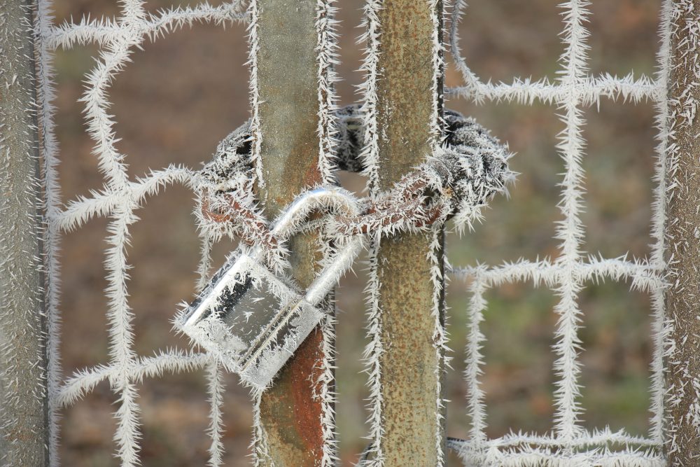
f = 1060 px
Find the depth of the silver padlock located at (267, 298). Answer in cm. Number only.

51.2

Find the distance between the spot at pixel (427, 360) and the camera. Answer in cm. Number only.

54.3

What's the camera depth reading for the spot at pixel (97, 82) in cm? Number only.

58.2

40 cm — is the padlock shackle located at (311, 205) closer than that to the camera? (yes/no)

No.

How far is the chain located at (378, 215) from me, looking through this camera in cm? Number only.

50.0

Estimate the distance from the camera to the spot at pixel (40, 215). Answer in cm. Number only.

58.3

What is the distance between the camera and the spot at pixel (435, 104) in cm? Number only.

52.4

